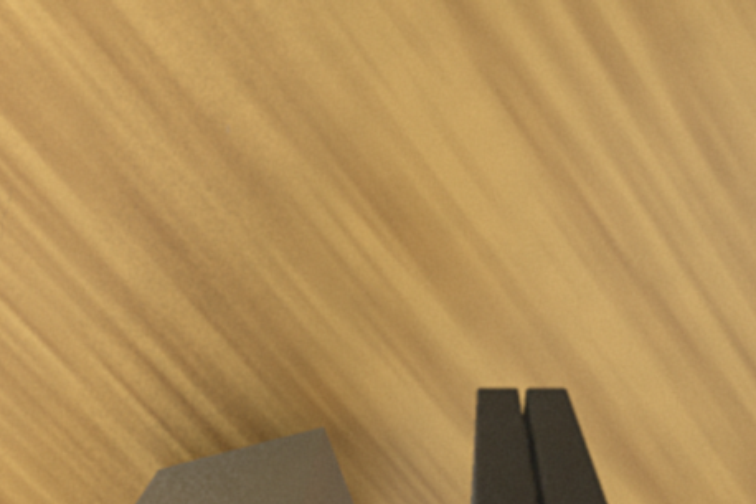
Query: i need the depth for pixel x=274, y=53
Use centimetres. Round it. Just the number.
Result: 16
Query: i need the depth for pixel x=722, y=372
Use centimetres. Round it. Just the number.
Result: 19
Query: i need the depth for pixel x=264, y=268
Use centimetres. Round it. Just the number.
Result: 18
